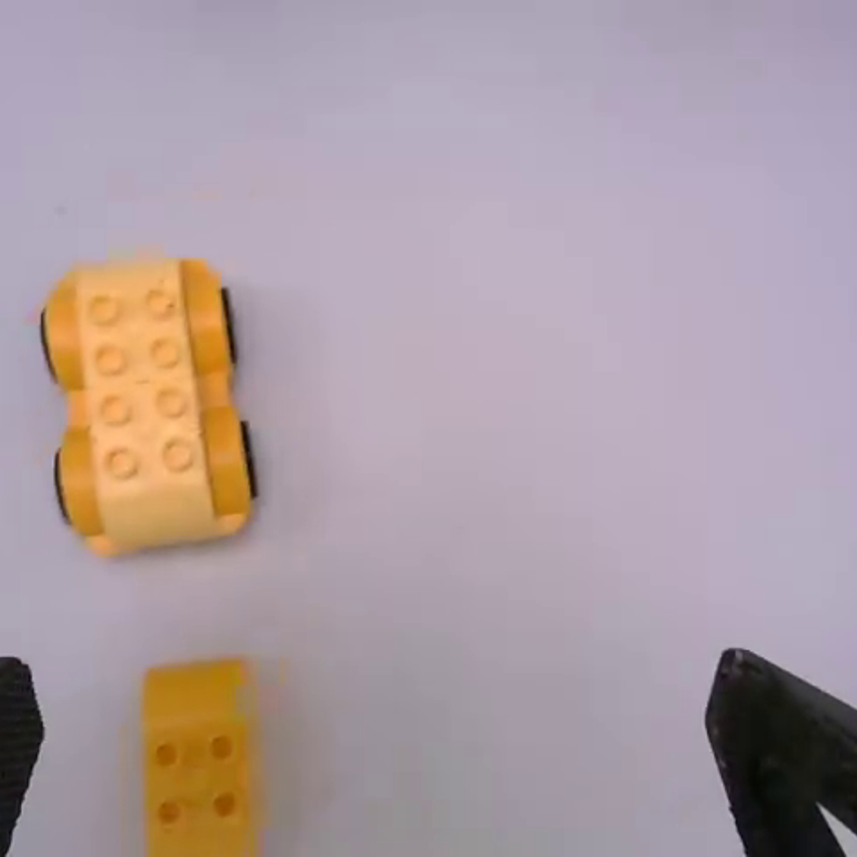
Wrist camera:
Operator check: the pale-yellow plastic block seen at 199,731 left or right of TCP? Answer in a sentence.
To reach the pale-yellow plastic block seen at 199,731, the hand has to go left.
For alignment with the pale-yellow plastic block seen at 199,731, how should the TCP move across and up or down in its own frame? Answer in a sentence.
Aligning the claw with the pale-yellow plastic block seen at 199,731 in gripper coordinates takes 1.9 in to the left and 3.6 in down.
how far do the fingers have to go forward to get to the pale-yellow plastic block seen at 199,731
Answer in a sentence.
The forward offset of the pale-yellow plastic block seen at 199,731 from the gripper's fingertips along the gripper's pointing direction is 2.9 in.
